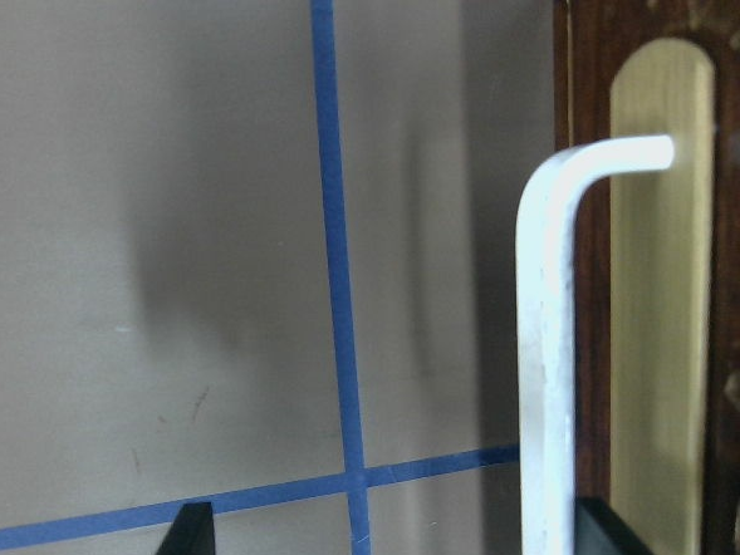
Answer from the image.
[request] Side offset from my fingertips to the handle at (545, 378)? No need to be exact.
[reply] 0.04 meters to the right.
[request] In the image seen by the wrist camera, must the arm shift upward or downward to aim at the handle at (545, 378)?
[reply] Up.
